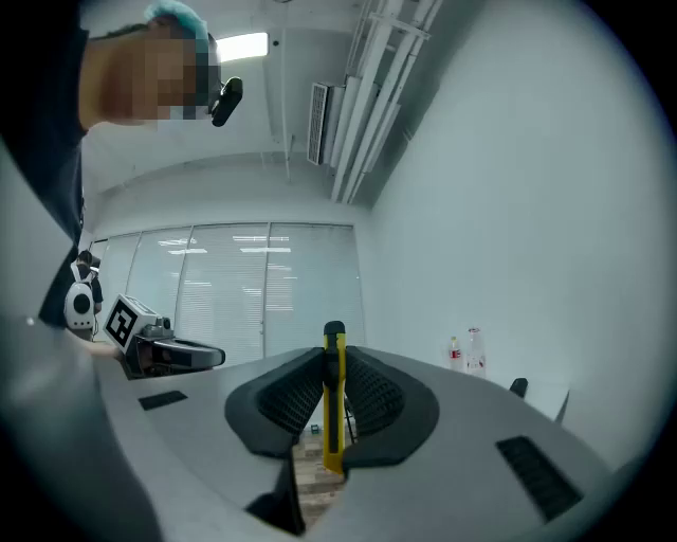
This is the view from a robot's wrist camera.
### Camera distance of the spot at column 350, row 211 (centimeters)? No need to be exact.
Measured from the camera, the spot at column 350, row 211 is 227 cm away.

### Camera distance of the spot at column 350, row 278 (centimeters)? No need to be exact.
Measured from the camera, the spot at column 350, row 278 is 194 cm away.

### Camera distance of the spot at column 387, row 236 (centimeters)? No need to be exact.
Measured from the camera, the spot at column 387, row 236 is 181 cm away.

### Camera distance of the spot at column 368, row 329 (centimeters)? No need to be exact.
Measured from the camera, the spot at column 368, row 329 is 176 cm away.

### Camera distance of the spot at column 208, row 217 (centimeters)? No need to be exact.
Measured from the camera, the spot at column 208, row 217 is 184 cm away.

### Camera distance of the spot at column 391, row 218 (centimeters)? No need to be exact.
Measured from the camera, the spot at column 391, row 218 is 171 cm away.

